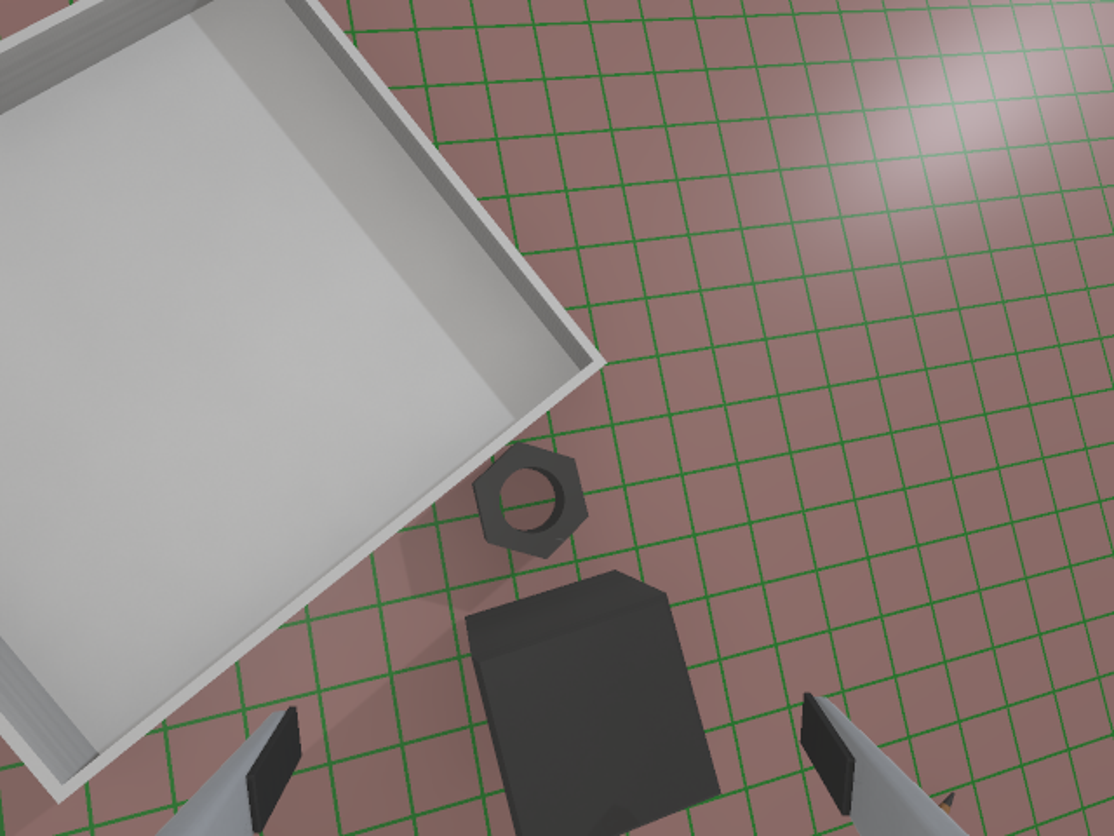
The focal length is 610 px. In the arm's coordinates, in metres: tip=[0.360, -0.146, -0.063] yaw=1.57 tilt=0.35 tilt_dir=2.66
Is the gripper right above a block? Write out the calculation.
Block: pixel (590, 707)
Where the gripper would land: (541, 699)
Gap right in the image ≈ 0.010 m
Gap up in the image ≈ -0.002 m
Image right, in the arm's axes = (cos(yaw), sin(yaw)) = (cos(1.57), sin(1.57)) = (0.001, 1.000)
Image up, in the arm's axes = (-sin(yaw), cos(yaw)) = (-1.000, 0.001)
Move = gap right × image right + gap up × image up = 0.010 × (0.001, 1.000) + (-0.002) × (-1.000, 0.001) = (0.002, 0.010) m
New position = tip + move = (0.360, -0.146) + (0.002, 0.010) = (0.362, -0.136) m
Distance to move = √(0.002² + 0.010²) = 0.010 m
Lined up (within 0.02 m)? 0.010 < 0.02, so yes
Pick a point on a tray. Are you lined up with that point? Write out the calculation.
Tray: pixel (225, 349)
Where the gripper would land: (541, 699)
Gap right in the image ≈ -0.071 m
Gap up in the image ≈ 0.077 m
Image right, in the arm's axes = (cos(yaw), sin(yaw)) = (cos(1.57), sin(1.57)) = (0.001, 1.000)
Image up, in the arm's axes = (-sin(yaw), cos(yaw)) = (-1.000, 0.001)
Move = gap right × image right + gap up × image up = -0.071 × (0.001, 1.000) + 0.077 × (-1.000, 0.001) = (-0.077, -0.071) m
New position = tip + move = (0.360, -0.146) + (-0.077, -0.071) = (0.283, -0.217) m
Distance to move = √((-0.077)² + (-0.071)²) = 0.105 m
Lined up (within 0.02 m)? 0.105 ≥ 0.02, so no
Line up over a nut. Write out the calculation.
Nut: pixel (559, 516)
Where the gripper would land: (541, 699)
Gap right in the image ≈ 0.010 m
Gap up in the image ≈ 0.034 m
Image right, in the arm's axes = (cos(yaw), sin(yaw)) = (cos(1.57), sin(1.57)) = (0.001, 1.000)
Image up, in the arm's axes = (-sin(yaw), cos(yaw)) = (-1.000, 0.001)
Move = gap right × image right + gap up × image up = 0.010 × (0.001, 1.000) + 0.034 × (-1.000, 0.001) = (-0.034, 0.010) m
New position = tip + move = (0.360, -0.146) + (-0.034, 0.010) = (0.326, -0.136) m
Distance to move = √((-0.034)² + 0.010²) = 0.035 m
Lined up before the move (within 0.02 m)? 0.035 ≥ 0.02, so no
